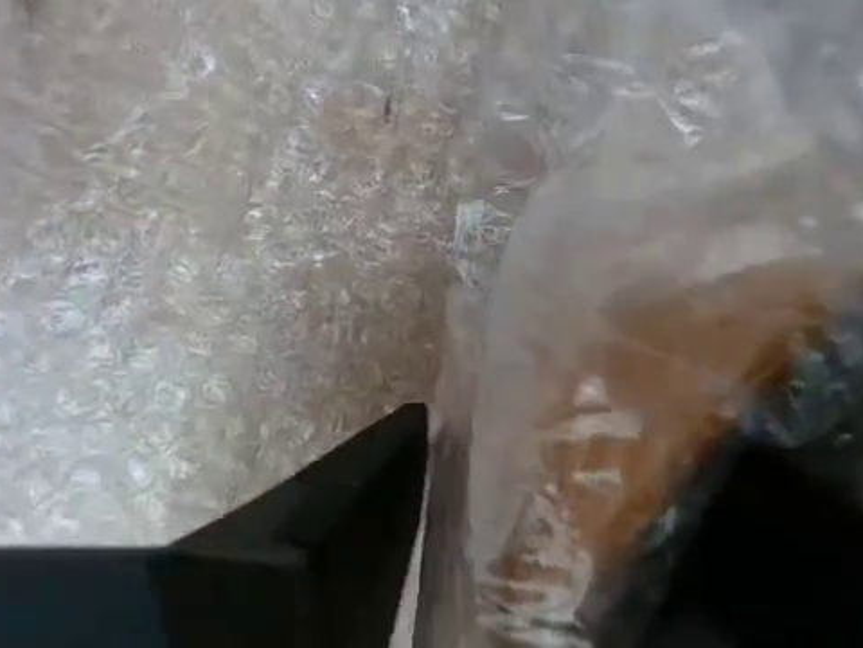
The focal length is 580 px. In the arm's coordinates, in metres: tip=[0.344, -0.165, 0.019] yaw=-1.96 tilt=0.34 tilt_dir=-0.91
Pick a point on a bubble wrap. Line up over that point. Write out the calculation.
Bubble wrap: pixel (191, 170)
Going straight down, the gripper lands at: (554, 430)
Offset right in the picture ≈ -0.072 m
Offset up in the picture ≈ 0.052 m
Picture right, in the arm's axes = (cos(yaw), sin(yaw)) = (cos(-1.96), sin(-1.96)) = (-0.379, -0.925)
Picture up, in the arm's axes = (-sin(yaw), cos(yaw)) = (0.925, -0.379)
Move = offset right × picture right + offset up × picture up = -0.072 × (-0.379, -0.925) + 0.052 × (0.925, -0.379) = (0.075, 0.047) m
Goal = tip + move = (0.344, -0.165) + (0.075, 0.047) = (0.419, -0.118) m
Distance to move = √(0.075² + 0.047²) = 0.089 m
Already lined up (within 0.02 m)? 0.089 ≥ 0.02, so no
